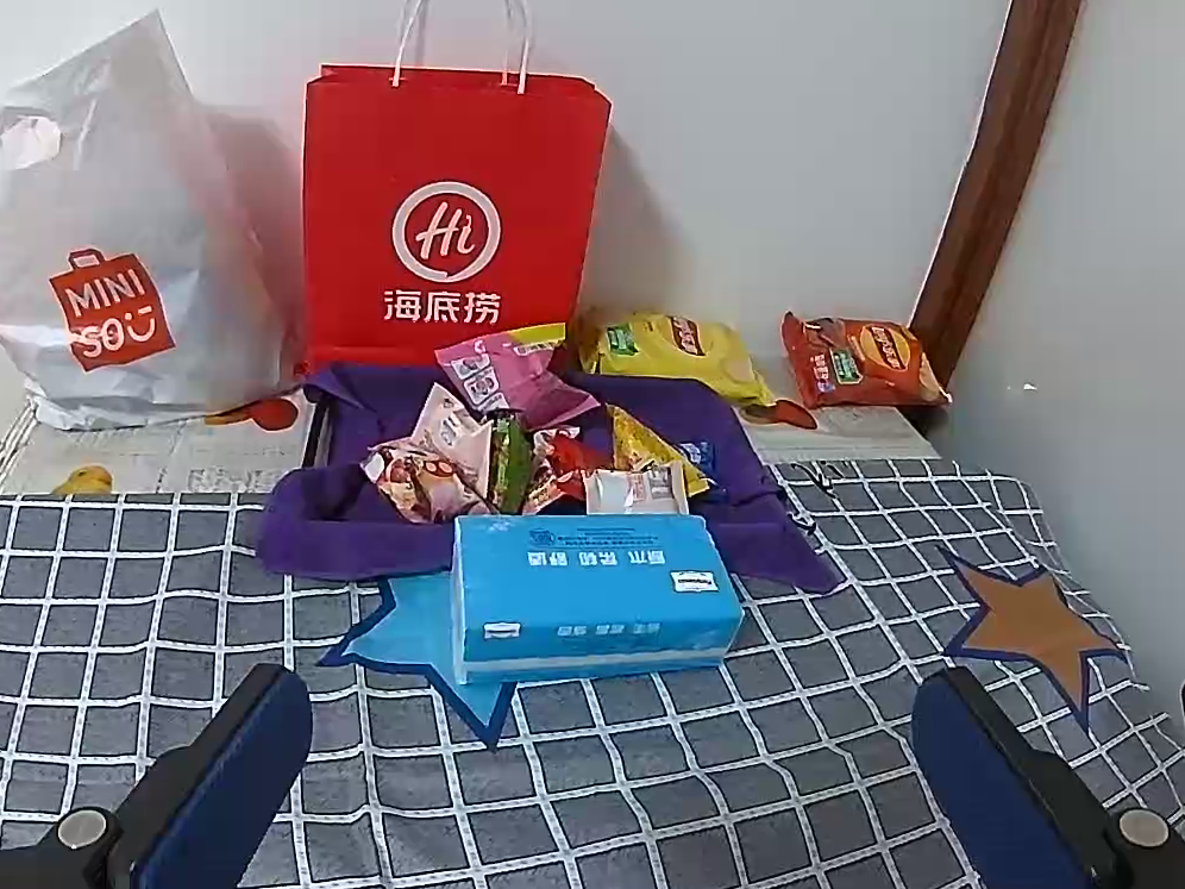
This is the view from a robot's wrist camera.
### If this image were projected onto a see-through screen, is the white plastic bag at pixel (105, 230) on the left or right for viewers on the projector's side?
left

### With 12 o'clock as straight ahead, which is closer to the direction of the orange chip bag at pixel (839, 360) for a viewer at the camera looking where it looks: 9 o'clock or 3 o'clock?
3 o'clock

### Which direction, right or left, would you tug the purple cloth at pixel (324, 520) to get it farther from the middle of the image?
left

